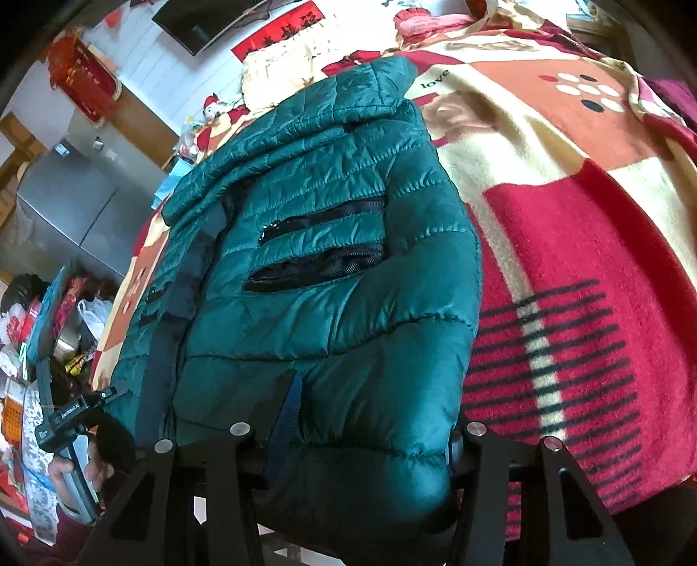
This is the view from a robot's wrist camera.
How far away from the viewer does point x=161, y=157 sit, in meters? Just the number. 1.31
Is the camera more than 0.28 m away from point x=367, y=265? no
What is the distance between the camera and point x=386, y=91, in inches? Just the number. 9
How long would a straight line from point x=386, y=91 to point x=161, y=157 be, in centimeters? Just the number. 193
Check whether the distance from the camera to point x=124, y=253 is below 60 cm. no
